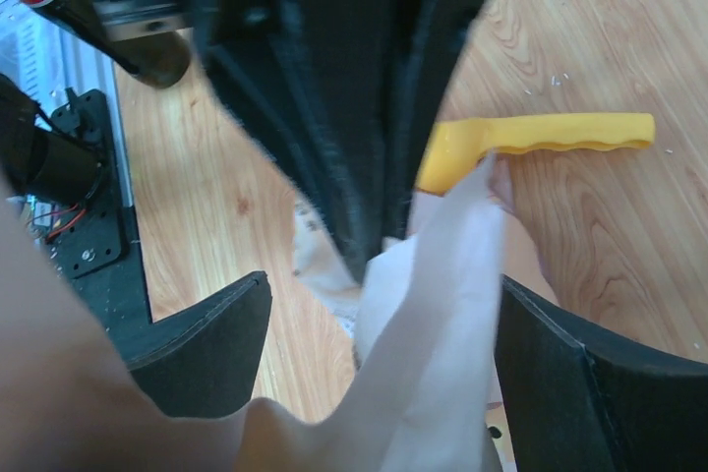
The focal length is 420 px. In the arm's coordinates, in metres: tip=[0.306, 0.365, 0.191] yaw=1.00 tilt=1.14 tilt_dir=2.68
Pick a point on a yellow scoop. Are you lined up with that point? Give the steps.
Yellow scoop: pixel (600, 132)
Spot straight below the gripper: (360, 284)
Gap right in the picture ≈ 0.123 m
Gap up in the picture ≈ 0.115 m
Picture right, in the arm's axes = (cos(yaw), sin(yaw)) = (cos(1.00), sin(1.00)) = (0.540, 0.841)
Picture up, in the arm's axes = (-sin(yaw), cos(yaw)) = (-0.841, 0.540)
Move = gap right × picture right + gap up × picture up = 0.123 × (0.540, 0.841) + 0.115 × (-0.841, 0.540) = (-0.030, 0.166) m
Target = tip + move = (0.306, 0.365) + (-0.030, 0.166) = (0.276, 0.531) m
Length of the move = √((-0.030)² + 0.166²) = 0.169 m
Lined up (within 0.02 m)? 0.169 ≥ 0.02, so no
